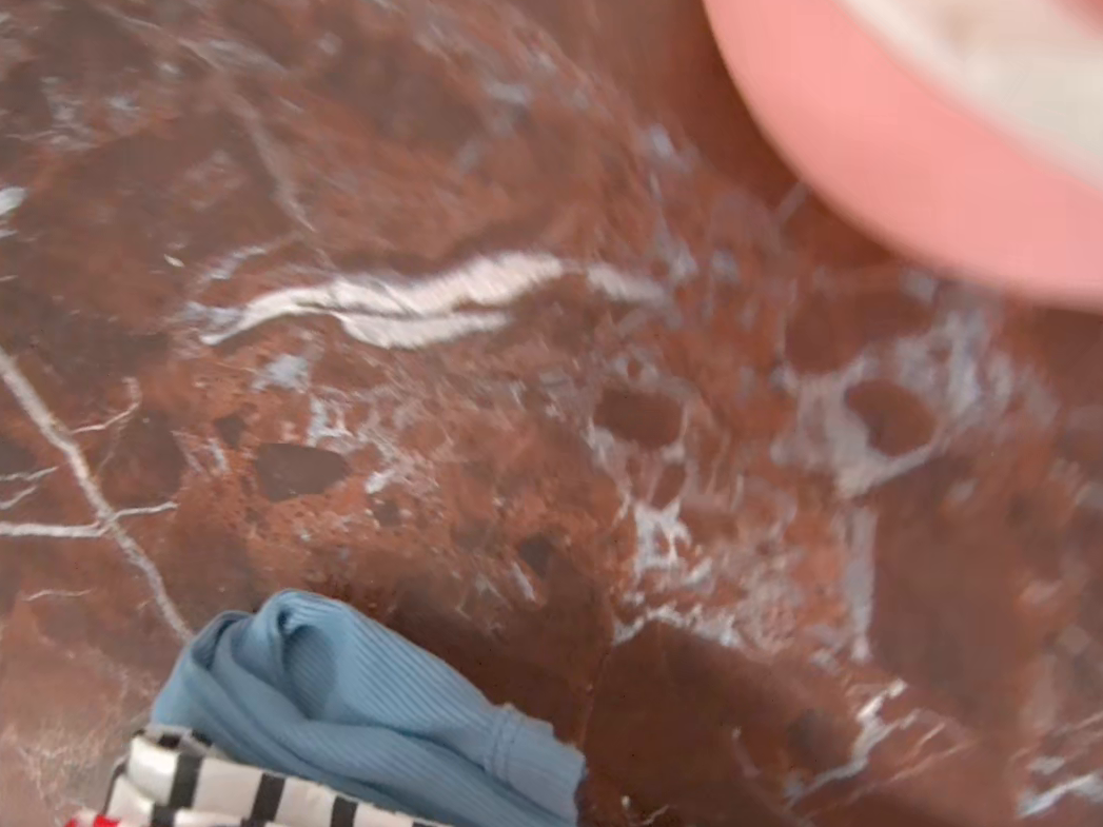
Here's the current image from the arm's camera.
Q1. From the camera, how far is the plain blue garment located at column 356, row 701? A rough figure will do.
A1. 0.16 m

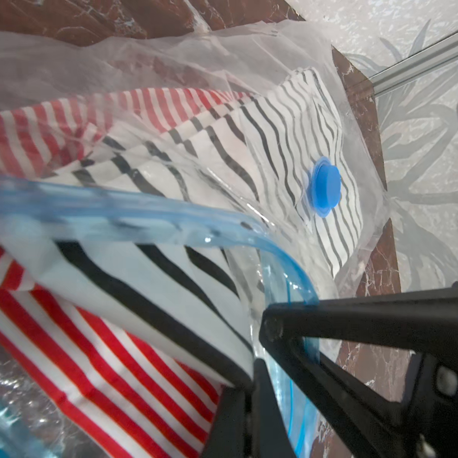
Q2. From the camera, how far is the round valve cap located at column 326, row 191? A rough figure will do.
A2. 0.27 m

